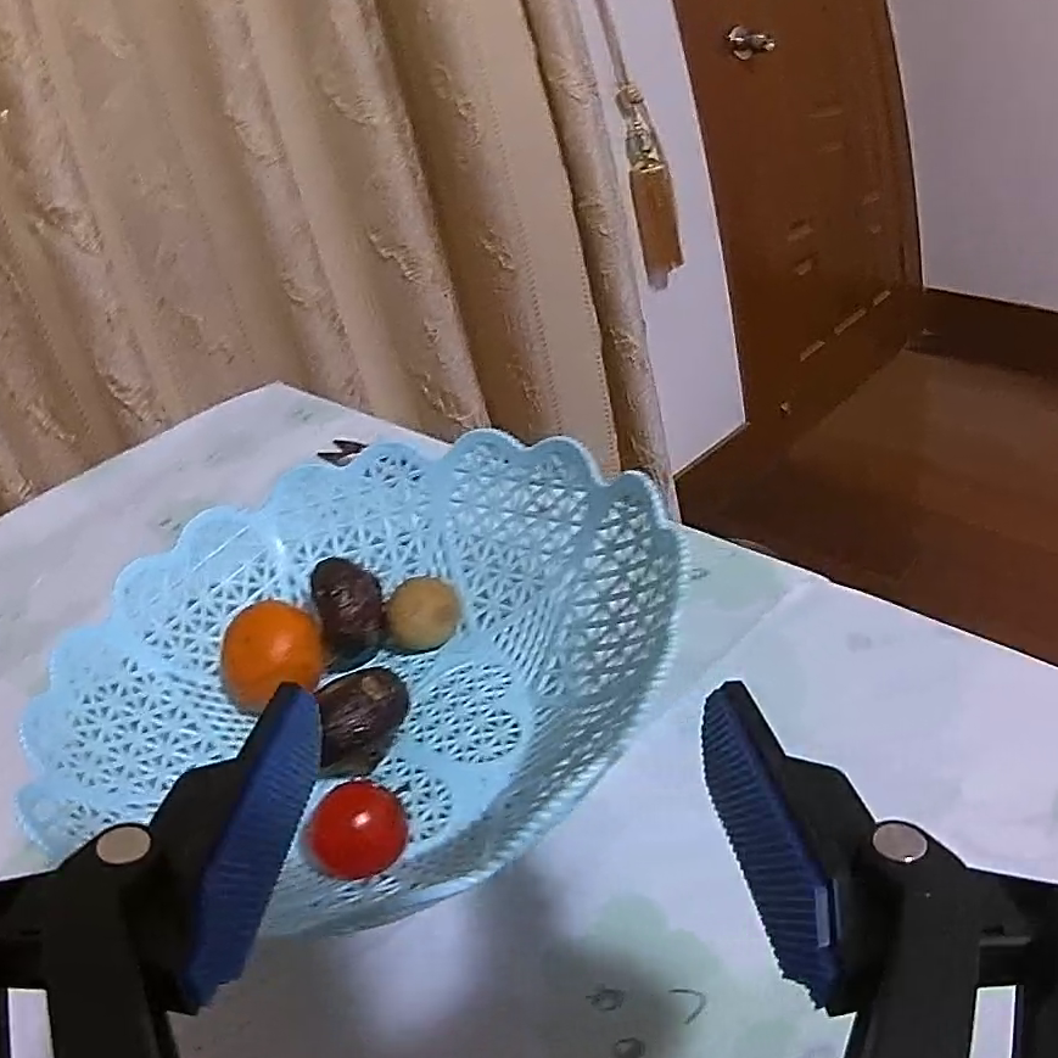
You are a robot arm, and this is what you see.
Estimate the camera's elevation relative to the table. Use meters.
approx. 0.173 m
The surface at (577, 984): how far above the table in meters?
approx. 0.000 m
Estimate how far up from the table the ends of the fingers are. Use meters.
approx. 0.077 m
